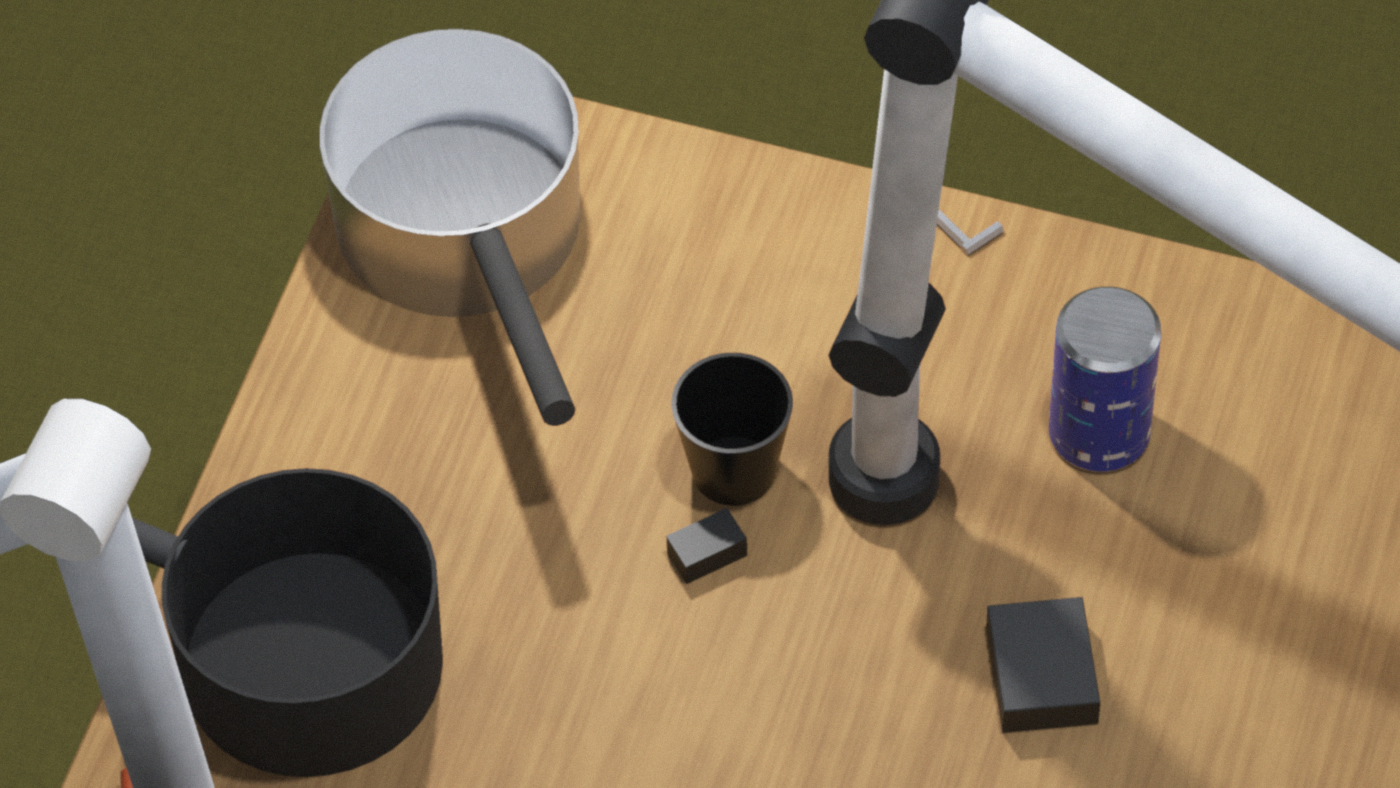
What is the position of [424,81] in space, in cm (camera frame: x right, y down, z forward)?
(-18.5, -21.0, 319.1)

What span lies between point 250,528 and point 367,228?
224mm

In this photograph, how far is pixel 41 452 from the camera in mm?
2393

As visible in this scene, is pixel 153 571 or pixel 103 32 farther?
pixel 103 32

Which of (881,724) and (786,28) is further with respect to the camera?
(786,28)

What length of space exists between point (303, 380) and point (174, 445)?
29.60 inches

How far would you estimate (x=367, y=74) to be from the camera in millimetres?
3153

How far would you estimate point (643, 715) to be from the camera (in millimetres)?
2966

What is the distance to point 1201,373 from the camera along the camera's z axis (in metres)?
3.103

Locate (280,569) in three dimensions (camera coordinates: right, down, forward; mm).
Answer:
(-268, 112, 3027)

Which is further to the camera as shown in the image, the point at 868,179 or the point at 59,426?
the point at 868,179

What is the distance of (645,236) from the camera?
3.175 metres

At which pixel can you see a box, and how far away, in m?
[1042,664], 2.949 m

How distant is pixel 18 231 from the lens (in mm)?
3970

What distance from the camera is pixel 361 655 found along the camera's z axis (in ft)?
9.809

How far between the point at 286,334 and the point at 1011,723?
1.839 ft

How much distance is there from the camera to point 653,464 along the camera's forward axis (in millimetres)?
3072

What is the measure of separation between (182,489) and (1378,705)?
121.0 centimetres
